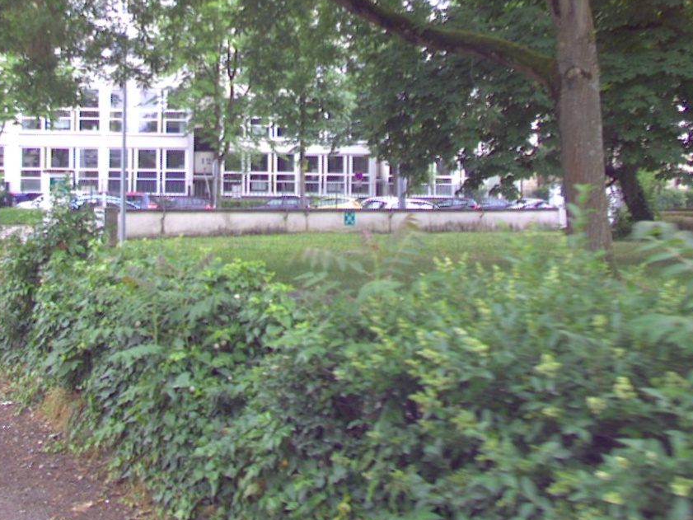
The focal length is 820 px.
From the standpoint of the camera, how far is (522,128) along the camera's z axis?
13894mm

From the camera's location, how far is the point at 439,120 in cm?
1513

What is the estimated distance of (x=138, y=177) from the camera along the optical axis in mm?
50364

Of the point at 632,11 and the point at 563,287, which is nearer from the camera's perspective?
the point at 563,287

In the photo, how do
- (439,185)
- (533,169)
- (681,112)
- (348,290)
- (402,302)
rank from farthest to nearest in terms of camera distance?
(439,185) > (533,169) > (681,112) > (348,290) > (402,302)

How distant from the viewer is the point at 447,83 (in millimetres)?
14442

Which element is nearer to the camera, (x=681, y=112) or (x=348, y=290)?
(x=348, y=290)

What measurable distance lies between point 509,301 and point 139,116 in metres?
48.8

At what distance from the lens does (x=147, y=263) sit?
4837 mm

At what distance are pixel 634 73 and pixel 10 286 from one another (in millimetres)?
10576

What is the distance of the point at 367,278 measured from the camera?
1197 centimetres

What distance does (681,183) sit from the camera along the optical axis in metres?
13.6

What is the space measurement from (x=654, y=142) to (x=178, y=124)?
40.4 metres

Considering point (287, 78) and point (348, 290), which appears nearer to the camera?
point (348, 290)

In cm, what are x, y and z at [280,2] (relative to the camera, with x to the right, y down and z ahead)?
(-83, -314, 1010)

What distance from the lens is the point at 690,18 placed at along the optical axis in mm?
13990

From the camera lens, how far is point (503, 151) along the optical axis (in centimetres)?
1455

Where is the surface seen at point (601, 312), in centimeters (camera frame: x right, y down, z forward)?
(252, 49, 885)

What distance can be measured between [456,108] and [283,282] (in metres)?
4.71

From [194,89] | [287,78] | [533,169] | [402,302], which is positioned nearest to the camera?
[402,302]

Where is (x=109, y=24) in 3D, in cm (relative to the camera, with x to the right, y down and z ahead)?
(-429, -413, 1416)

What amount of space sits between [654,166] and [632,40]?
88.4 inches

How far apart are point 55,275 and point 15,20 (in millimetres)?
2819
